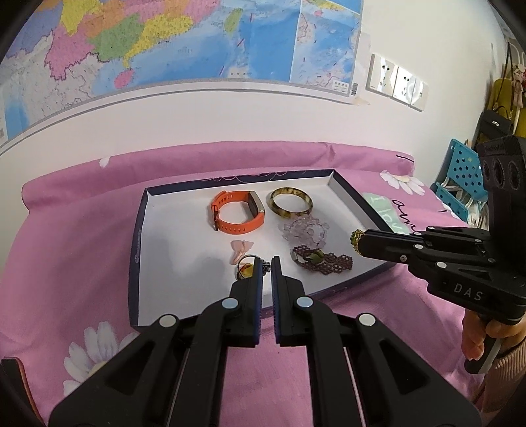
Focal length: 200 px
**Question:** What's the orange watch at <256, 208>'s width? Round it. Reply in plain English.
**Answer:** The orange watch at <256, 208> is approximately 6 centimetres in width.

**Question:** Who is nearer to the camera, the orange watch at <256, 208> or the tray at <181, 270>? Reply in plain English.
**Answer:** Between the orange watch at <256, 208> and the tray at <181, 270>, the one that comes first in depth is the tray.

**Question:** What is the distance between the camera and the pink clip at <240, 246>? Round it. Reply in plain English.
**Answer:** The photo places the pink clip at <240, 246> at a depth of 22 centimetres.

